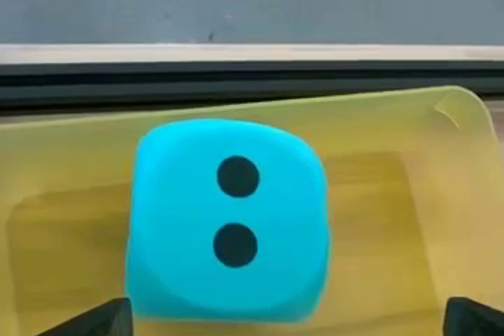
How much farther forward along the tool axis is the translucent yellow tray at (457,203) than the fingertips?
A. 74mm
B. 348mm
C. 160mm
C
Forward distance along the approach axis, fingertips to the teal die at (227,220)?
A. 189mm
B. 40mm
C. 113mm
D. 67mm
D
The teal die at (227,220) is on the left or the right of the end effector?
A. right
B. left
B
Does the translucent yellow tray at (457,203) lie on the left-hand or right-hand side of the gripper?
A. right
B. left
A
